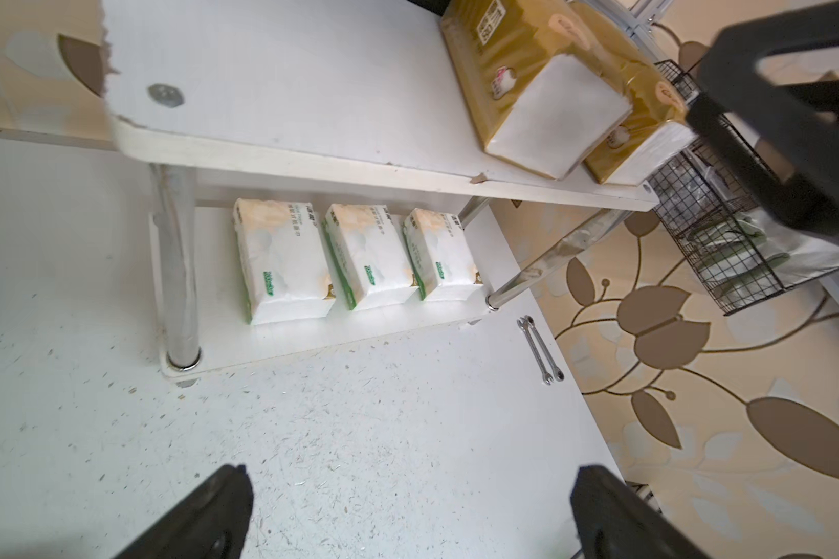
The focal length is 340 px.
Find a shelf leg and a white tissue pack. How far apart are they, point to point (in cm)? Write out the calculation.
Shelf leg: at (600, 224), depth ≈ 44.5 cm
White tissue pack: at (280, 243), depth ≈ 38.8 cm
Difference across the image ≈ 39.6 cm
Depth difference = 44.5 - 38.8 = 5.7 cm
Distance = sqrt(difference across the image^2 + depth difference^2) = sqrt(39.6^2 + 5.7^2) = 40.0 cm
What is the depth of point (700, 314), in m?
0.606
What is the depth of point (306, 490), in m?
0.398
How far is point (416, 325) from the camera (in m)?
0.504
